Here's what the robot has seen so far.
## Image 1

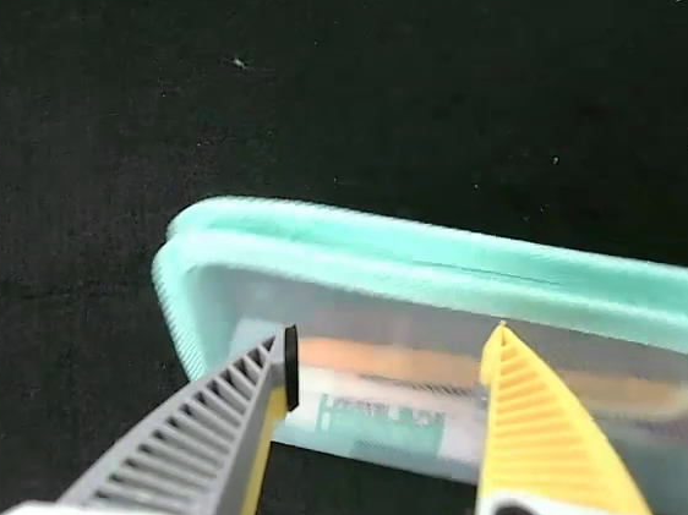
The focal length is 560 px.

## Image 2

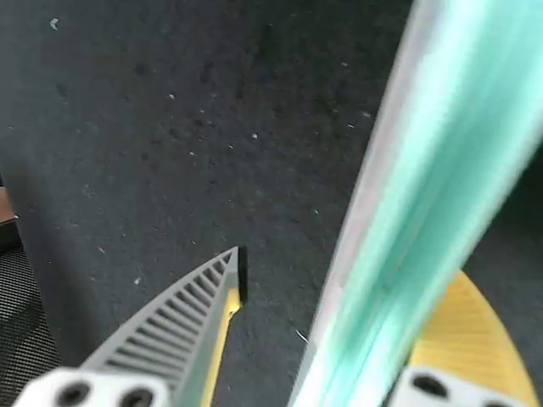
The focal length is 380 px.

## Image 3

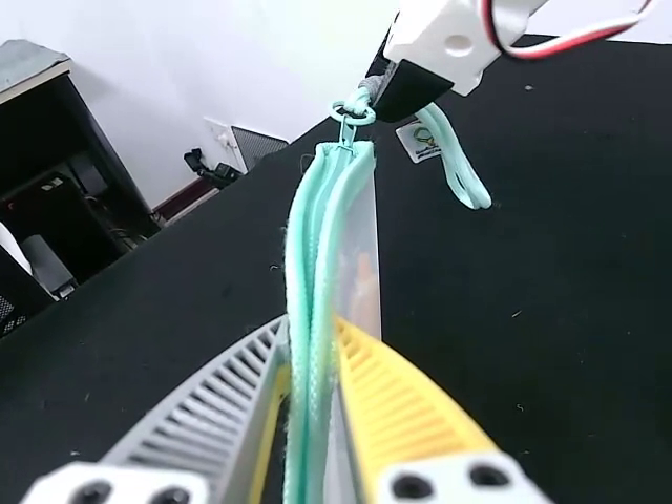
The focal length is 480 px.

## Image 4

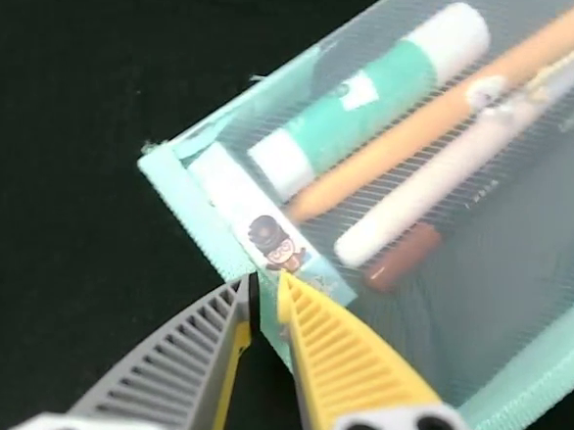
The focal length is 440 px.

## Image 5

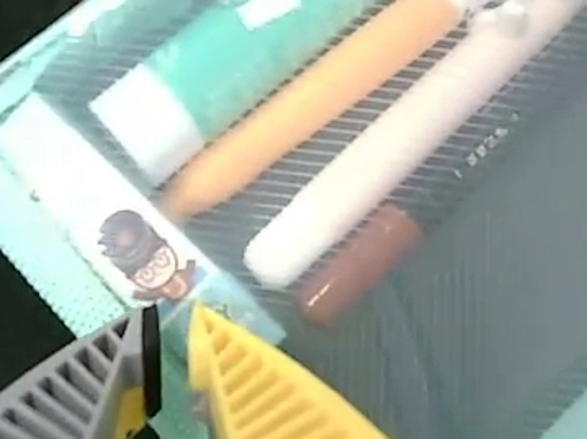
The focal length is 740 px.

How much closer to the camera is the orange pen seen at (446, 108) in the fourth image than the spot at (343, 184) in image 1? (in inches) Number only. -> 4.7
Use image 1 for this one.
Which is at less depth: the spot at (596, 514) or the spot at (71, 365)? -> spot at (596, 514)
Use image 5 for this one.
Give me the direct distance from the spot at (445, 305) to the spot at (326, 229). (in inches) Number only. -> 1.1
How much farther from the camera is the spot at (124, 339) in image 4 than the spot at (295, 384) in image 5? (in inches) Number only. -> 1.3
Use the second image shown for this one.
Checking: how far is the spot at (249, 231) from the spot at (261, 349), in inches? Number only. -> 3.6
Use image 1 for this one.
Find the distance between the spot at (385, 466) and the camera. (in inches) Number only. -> 9.1
